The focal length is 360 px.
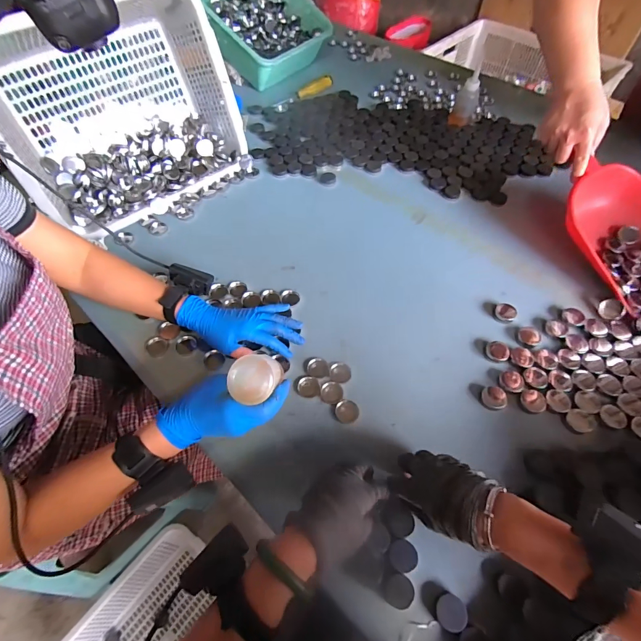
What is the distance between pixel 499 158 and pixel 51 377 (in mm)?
946

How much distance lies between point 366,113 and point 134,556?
1.258 m

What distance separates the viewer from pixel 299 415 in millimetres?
525

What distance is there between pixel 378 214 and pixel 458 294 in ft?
0.778

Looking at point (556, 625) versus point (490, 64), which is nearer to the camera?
point (556, 625)

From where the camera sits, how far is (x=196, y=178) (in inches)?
30.99

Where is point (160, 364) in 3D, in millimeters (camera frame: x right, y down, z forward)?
(-254, 71, 555)

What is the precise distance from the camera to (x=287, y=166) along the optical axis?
82.8 centimetres

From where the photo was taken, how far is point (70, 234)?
523mm

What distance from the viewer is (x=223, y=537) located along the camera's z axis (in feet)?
1.253

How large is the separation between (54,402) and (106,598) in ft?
2.403

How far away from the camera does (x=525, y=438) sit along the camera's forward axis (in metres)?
0.515

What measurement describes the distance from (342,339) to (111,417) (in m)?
0.395

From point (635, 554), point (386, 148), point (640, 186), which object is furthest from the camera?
point (386, 148)

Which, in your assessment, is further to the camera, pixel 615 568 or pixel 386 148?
pixel 386 148

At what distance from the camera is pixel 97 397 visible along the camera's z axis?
0.556 m

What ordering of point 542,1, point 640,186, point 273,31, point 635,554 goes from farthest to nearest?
point 273,31 → point 640,186 → point 542,1 → point 635,554

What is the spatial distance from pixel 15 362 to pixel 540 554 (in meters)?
0.540

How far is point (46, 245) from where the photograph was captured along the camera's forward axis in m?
0.489

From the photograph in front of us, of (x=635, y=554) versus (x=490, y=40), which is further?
(x=490, y=40)

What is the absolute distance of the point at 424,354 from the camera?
58.5 centimetres

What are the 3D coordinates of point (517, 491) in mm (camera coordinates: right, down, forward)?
(251, 219, 467)

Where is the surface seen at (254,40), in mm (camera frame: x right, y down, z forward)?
(-192, -806, 1037)
